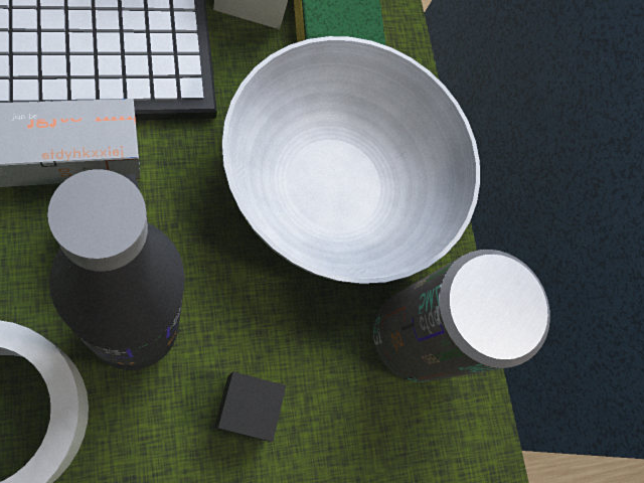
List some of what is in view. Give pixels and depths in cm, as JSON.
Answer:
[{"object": "cube", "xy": [251, 407], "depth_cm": 37.8}, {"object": "bowl", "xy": [350, 160], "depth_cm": 47.8}, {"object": "can", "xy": [464, 319], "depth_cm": 33.3}]

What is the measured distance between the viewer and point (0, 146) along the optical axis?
1.258ft

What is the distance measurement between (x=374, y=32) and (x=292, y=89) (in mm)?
85

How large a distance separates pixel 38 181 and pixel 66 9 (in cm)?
13.4

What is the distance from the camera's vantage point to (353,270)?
42.6 cm

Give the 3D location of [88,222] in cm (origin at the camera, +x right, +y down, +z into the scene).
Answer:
(-7.4, -0.6, 19.2)

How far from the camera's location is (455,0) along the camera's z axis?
94.8 cm

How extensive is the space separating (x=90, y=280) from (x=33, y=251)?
0.215 m

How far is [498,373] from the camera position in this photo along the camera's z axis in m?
0.462

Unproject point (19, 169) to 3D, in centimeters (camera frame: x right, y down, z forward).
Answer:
(-19.6, -4.7, 39.1)

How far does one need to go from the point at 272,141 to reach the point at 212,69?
0.071 metres

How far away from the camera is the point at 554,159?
0.754 metres

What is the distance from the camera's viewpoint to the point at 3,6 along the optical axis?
0.433m

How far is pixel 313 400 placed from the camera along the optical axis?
0.423 meters

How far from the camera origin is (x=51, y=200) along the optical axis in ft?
0.627
